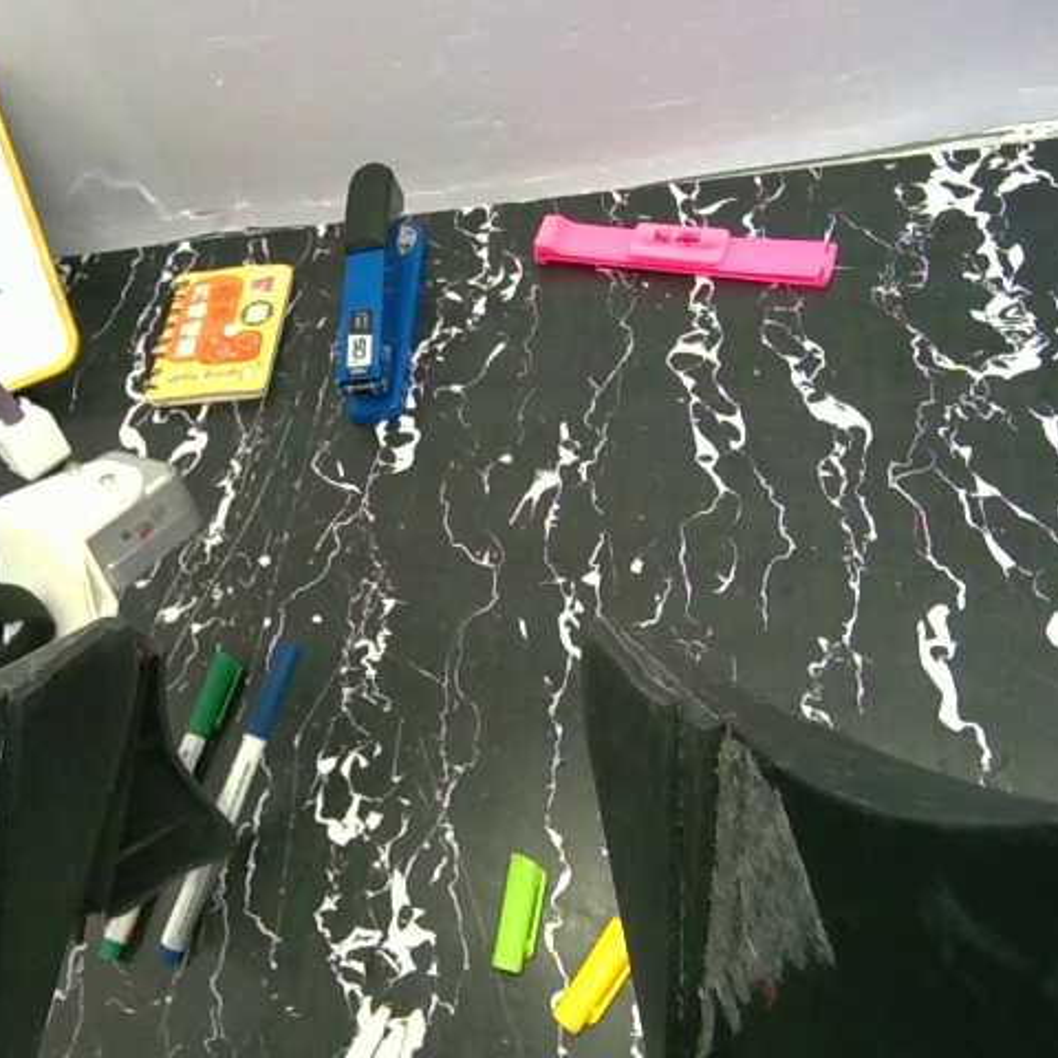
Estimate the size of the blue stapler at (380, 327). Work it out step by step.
Actual size ≈ 14.8 cm
Edge pixels: (378, 422), (386, 169)
Size in the image = √((386 - 378)² + (422 - 169)²) = 253 px
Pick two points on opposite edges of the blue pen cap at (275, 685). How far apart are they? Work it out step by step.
Actual size ≈ 4.3 cm
Edge pixels: (256, 734), (292, 644)
Size in the image = √((292 - 256)² + (734 - 644)²) = 97 px
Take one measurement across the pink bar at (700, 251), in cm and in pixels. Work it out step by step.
Actual size ≈ 15.7 cm
Edge pixels: (537, 237), (833, 263)
Size in the image = √((833 - 537)² + (263 - 237)²) = 297 px
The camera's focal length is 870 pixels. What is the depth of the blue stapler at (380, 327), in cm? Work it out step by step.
Distance from the camera = focal length × actual size / size in the image = 870 × 14.8 / 253 = 50.9 cm
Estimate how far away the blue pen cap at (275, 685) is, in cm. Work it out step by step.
Distance from the camera = focal length × actual size / size in the image = 870 × 4.3 / 97 = 38.6 cm
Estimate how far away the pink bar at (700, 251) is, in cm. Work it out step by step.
Distance from the camera = focal length × actual size / size in the image = 870 × 15.7 / 297 = 46.0 cm
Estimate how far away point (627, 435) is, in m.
0.433
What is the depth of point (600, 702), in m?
0.136
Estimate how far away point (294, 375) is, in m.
0.517
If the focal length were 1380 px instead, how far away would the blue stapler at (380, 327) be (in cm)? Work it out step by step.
Distance from the camera = focal length × actual size / size in the image = 1380 × 14.8 / 253 = 80.7 cm
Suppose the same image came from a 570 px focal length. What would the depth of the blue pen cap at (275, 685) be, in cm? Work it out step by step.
Distance from the camera = focal length × actual size / size in the image = 570 × 4.3 / 97 = 25.3 cm
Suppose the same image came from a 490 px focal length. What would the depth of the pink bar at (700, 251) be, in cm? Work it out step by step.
Distance from the camera = focal length × actual size / size in the image = 490 × 15.7 / 297 = 25.9 cm
